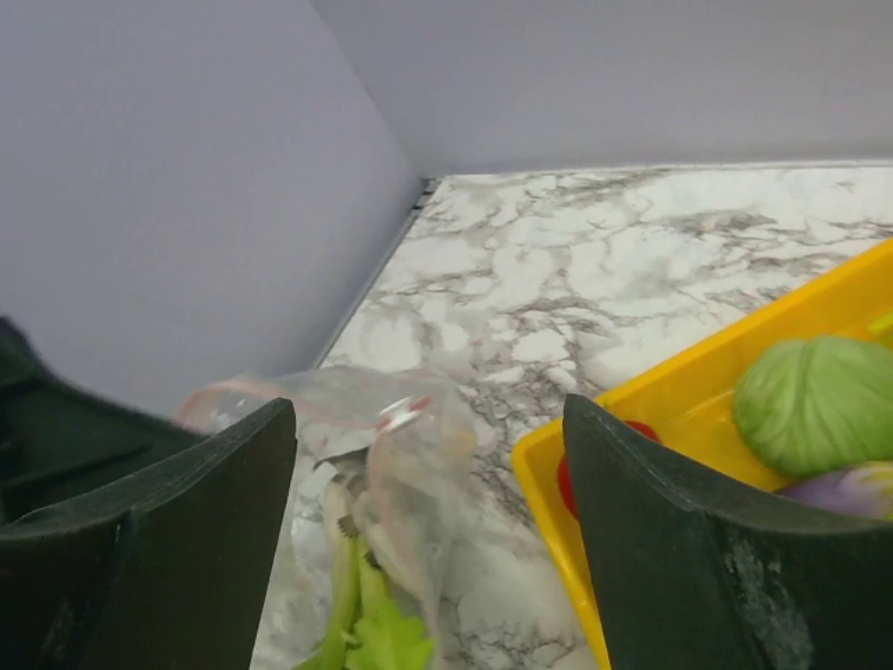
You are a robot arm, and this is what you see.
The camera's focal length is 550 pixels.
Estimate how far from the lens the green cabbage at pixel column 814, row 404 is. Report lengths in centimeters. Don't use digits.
thirty-two centimetres
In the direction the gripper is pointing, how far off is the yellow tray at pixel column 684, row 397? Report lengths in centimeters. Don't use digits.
fifteen centimetres
